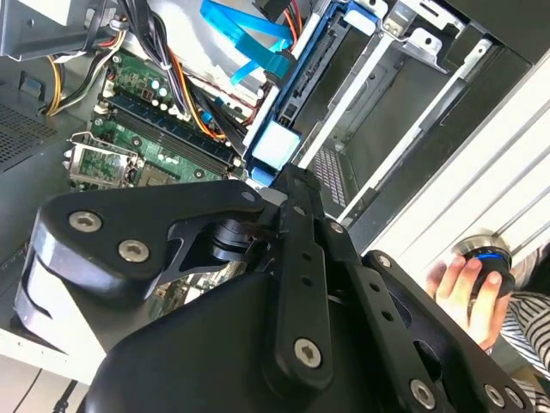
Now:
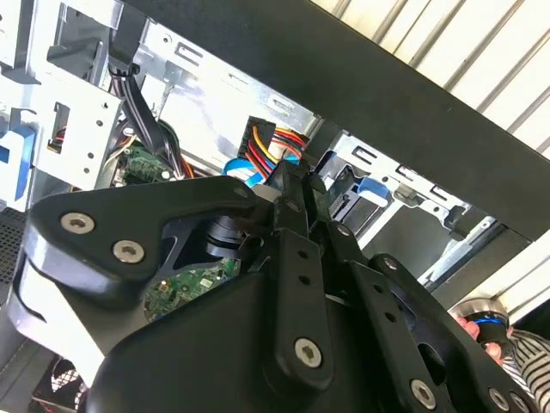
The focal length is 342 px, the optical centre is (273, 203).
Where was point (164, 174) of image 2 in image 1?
[154, 84]
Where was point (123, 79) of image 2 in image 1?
out of view
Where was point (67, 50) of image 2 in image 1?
out of view
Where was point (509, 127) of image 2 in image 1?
hidden
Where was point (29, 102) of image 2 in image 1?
out of view
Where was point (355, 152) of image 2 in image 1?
out of view
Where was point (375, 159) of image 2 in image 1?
out of view
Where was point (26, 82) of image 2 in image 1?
out of view
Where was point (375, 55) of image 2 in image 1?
out of view
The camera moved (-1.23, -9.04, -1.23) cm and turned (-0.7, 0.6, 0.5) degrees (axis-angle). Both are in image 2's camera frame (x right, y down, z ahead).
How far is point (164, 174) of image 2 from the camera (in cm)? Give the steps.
Same point in image 1: (154, 84)
Lens distortion: small
With the camera's turn undone = (154, 84) rotated by (0.7, -0.6, -0.5) degrees = (148, 80)
Shift in y = 80 - 174 = -94 px
Pixels from centre = 80 - 203 = -123 px
Depth = (focal length · move down - pixels from centre · move ahead) / shift = (342 · (-9.04) - (-123) · (-1.23)) / (-94) = (-3091.68 - 151.29) / (-94) = -3242.97 / (-94) = 34.5 cm
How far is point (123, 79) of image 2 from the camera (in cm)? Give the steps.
Same point in image 1: out of view, so can't triangulate
Depth ≈ 18.4 cm
